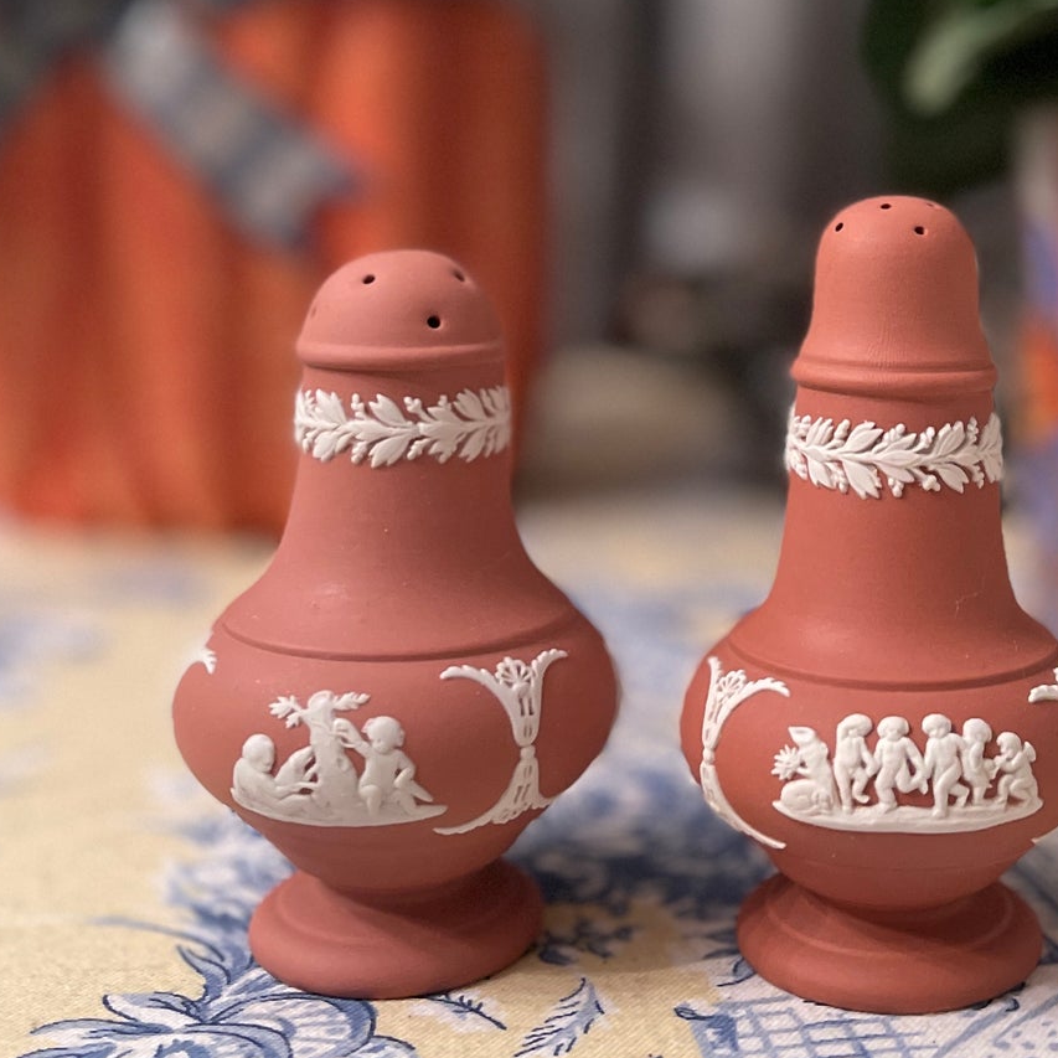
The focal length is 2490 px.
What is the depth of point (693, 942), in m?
0.37
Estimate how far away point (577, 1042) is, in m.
0.34
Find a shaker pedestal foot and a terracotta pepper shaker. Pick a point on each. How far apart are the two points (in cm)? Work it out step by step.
Shaker pedestal foot: pixel (888, 948), depth ~ 35.4 cm
Terracotta pepper shaker: pixel (888, 656), depth ~ 34.7 cm
Gap in the image plane ~ 4.3 cm
Depth gap = 35.4 - 34.7 = 0.7 cm
Straight-line distance = sqrt(gap in the image plane**2 + depth gap**2) = sqrt(4.3**2 + 0.7**2) = 4.4 cm
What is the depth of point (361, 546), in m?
0.35
